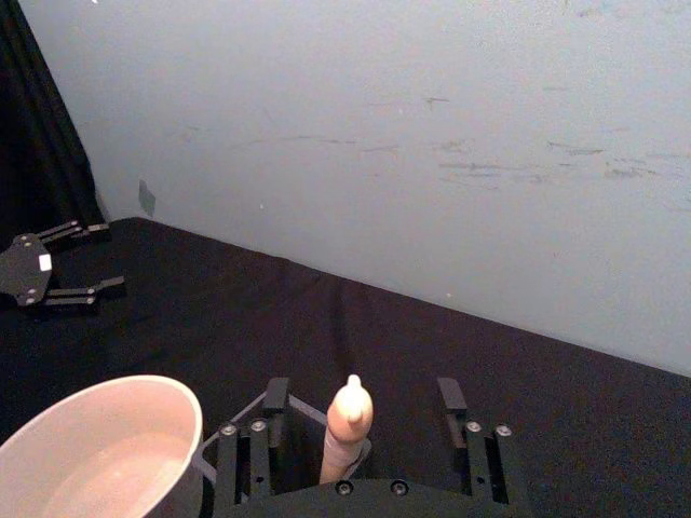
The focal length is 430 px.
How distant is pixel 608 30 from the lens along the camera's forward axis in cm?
28.7

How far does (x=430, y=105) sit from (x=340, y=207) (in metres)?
0.170

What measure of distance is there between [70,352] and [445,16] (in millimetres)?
504

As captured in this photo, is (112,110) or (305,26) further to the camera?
(112,110)

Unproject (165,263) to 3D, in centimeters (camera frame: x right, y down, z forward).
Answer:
(-27.2, 0.7, 64.9)

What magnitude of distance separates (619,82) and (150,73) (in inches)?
23.92

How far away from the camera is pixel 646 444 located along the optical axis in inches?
11.60

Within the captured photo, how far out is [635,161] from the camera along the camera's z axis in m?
0.309

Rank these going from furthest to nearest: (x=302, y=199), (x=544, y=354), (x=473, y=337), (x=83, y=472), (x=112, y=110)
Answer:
1. (x=112, y=110)
2. (x=302, y=199)
3. (x=473, y=337)
4. (x=544, y=354)
5. (x=83, y=472)

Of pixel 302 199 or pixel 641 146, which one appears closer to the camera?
pixel 641 146

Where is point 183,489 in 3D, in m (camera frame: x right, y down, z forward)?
(-0.091, 0.131, 0.240)

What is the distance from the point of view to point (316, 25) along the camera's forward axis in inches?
16.69

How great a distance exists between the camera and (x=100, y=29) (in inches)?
25.95

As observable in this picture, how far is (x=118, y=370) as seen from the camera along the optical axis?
0.431m

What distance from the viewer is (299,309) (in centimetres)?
49.4

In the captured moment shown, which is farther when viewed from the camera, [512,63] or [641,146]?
[512,63]

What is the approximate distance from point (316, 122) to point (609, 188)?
0.977ft

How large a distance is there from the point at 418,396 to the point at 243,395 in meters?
0.155

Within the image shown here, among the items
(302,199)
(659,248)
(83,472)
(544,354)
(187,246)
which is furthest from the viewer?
(187,246)

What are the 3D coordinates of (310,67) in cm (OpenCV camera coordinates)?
(-3.5, -20.4, 45.1)

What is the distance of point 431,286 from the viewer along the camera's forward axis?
480mm

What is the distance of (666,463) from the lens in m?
0.282

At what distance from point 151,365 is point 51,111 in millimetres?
690
